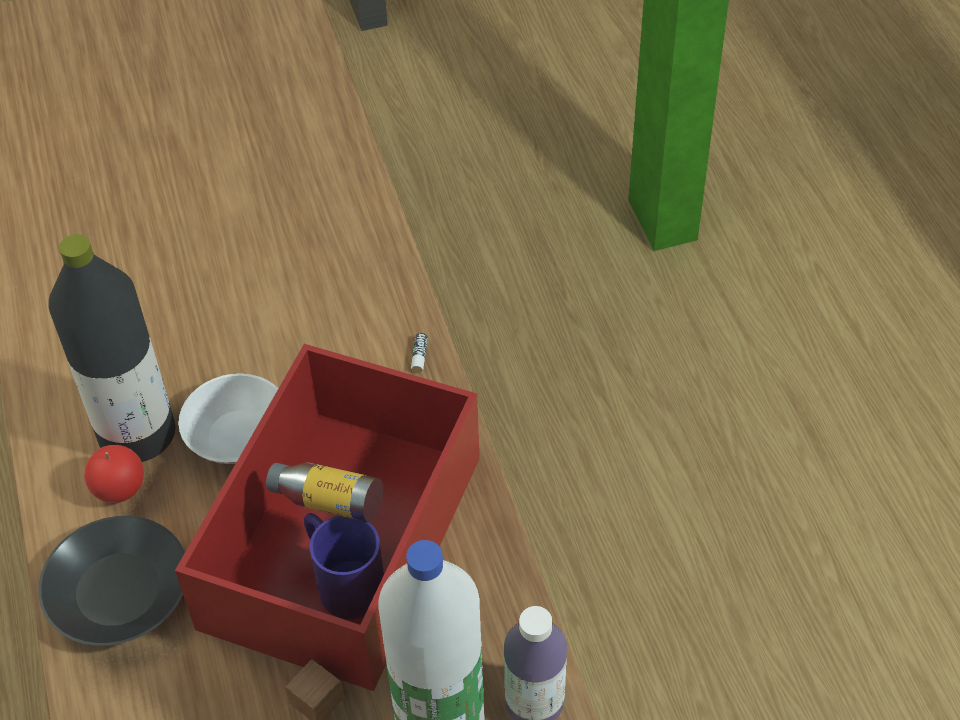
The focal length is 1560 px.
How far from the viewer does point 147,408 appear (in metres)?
1.680

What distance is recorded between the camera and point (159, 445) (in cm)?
173.5

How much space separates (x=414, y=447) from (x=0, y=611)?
1.065 m

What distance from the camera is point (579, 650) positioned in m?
2.425

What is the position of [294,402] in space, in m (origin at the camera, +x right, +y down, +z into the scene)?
(-0.200, 0.046, 1.685)

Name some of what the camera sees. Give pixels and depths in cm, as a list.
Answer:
- bowl [224,415]: 177.1 cm
- plate [111,580]: 164.0 cm

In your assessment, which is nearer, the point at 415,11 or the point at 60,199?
the point at 60,199

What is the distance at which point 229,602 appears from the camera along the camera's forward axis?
1.523m

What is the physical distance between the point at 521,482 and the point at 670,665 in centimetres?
40.9

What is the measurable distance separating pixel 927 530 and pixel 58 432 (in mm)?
1451

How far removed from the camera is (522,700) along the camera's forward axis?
1493mm

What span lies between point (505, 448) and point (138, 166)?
2.944ft

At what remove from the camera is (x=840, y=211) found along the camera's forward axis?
9.813 ft

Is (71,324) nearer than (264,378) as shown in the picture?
Yes

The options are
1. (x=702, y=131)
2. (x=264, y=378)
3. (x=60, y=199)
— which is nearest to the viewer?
(x=264, y=378)

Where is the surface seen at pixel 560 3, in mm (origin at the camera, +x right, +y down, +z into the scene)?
(175, -775, 3391)

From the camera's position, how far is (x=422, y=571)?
4.219 ft

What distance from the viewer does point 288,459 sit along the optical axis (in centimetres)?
171.5
